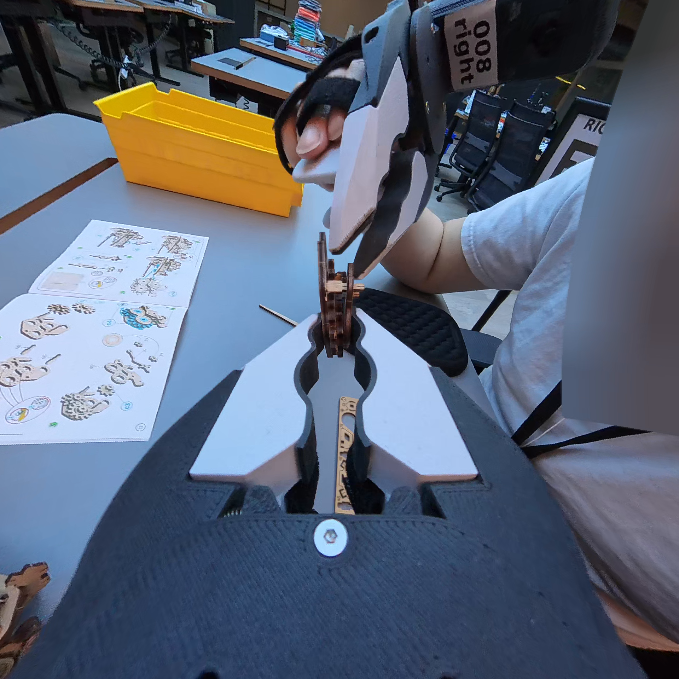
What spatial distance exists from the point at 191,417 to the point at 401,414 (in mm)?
58

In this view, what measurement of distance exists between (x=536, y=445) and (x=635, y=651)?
260mm

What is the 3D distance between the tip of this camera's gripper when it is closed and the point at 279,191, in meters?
0.421

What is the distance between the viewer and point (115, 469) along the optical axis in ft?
0.666

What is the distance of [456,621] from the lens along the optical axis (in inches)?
1.62

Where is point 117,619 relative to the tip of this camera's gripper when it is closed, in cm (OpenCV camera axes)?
(-3.2, 5.5, -11.1)

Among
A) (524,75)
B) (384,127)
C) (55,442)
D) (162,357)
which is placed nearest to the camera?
(384,127)

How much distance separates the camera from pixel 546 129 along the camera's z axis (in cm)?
186.8

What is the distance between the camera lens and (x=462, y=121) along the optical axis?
378.5 centimetres

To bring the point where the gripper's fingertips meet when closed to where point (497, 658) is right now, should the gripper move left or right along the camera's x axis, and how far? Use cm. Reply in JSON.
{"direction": "right", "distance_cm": 2.2}

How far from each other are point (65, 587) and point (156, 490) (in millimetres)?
185

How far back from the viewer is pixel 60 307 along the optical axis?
0.275 metres

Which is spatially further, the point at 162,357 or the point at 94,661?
the point at 162,357

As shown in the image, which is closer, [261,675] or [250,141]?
[261,675]

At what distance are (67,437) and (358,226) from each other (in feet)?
0.831

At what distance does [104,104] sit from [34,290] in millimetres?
304

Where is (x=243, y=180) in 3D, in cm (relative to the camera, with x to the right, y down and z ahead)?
(-15.9, -26.2, 47.1)

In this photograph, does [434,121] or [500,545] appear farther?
[434,121]

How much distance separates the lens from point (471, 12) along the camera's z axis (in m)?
0.154

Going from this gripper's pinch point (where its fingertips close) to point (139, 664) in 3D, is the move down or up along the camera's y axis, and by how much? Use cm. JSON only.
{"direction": "down", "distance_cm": 5.8}

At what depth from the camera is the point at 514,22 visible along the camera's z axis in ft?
0.485

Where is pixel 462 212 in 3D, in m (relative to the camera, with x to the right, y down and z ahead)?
(1.377, -1.424, 3.192)

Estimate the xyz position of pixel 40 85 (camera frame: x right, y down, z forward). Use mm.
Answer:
(-2199, -1866, 2095)

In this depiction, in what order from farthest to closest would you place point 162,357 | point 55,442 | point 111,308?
point 111,308 > point 162,357 > point 55,442

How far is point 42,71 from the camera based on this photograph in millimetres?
2136

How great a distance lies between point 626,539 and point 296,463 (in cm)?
30.6

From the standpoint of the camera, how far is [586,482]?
0.248 m
